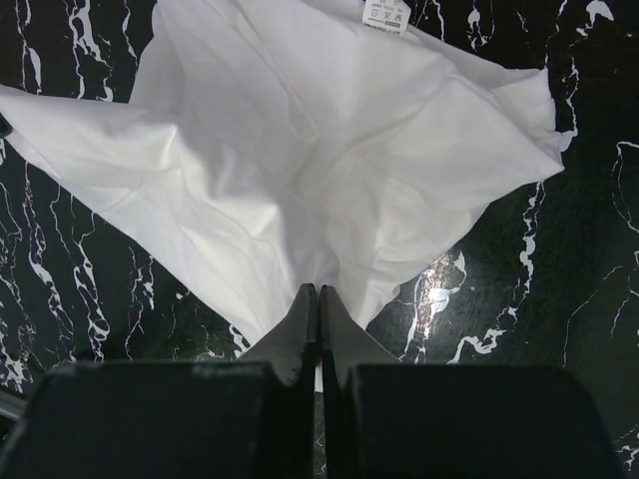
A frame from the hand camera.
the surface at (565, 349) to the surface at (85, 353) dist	426 millimeters.
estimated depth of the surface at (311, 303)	121 millimeters.
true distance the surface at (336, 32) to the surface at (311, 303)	159 millimeters.
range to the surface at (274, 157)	220 millimeters.
